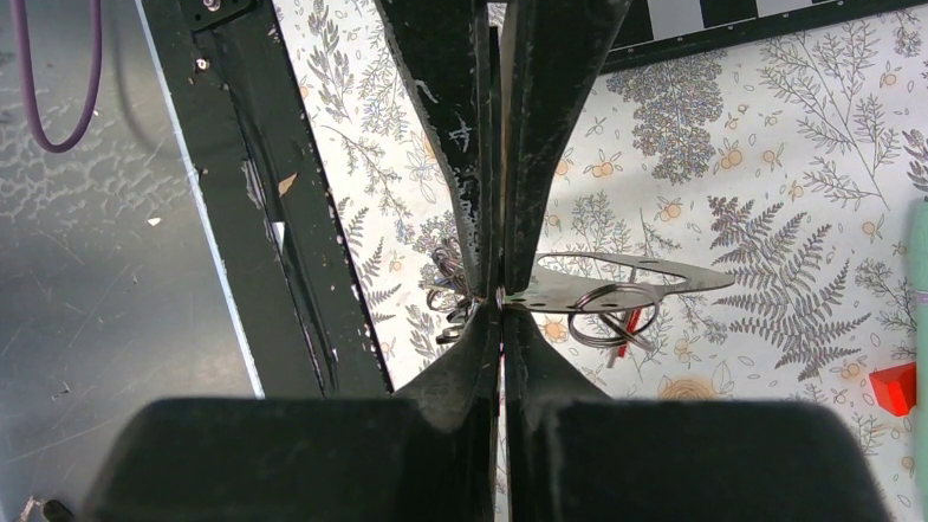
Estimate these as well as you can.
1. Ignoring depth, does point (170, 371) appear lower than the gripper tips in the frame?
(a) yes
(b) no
(a)
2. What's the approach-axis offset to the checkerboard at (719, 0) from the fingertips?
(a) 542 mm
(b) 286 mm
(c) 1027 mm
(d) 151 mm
(b)
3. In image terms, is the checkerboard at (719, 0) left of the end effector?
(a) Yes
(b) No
(b)
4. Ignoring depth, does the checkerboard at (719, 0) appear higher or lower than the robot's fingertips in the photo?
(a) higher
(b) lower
(a)
